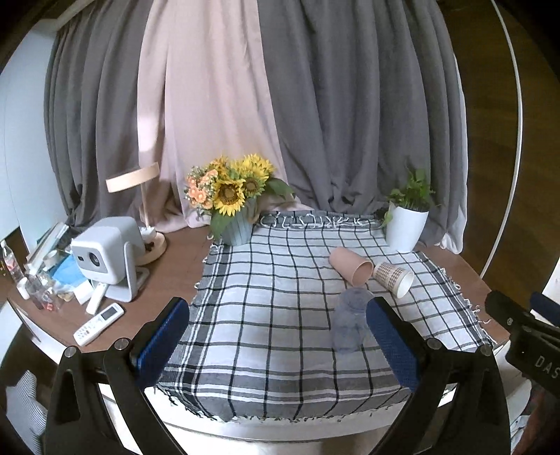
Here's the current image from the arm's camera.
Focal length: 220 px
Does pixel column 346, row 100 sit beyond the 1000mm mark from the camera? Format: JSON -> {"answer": false}
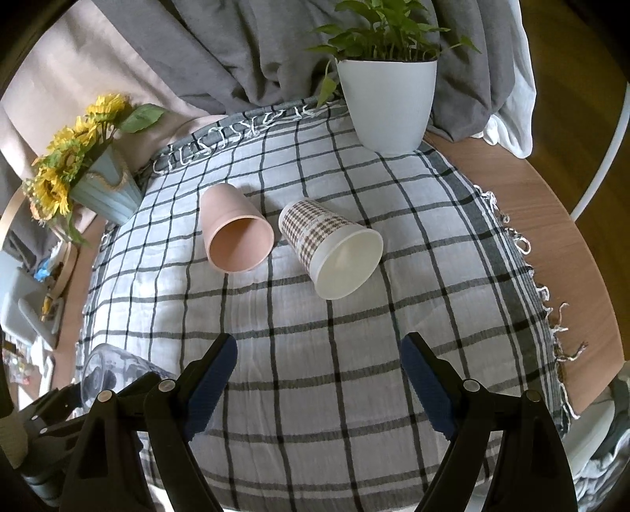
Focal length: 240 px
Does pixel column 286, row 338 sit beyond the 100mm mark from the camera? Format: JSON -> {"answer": true}
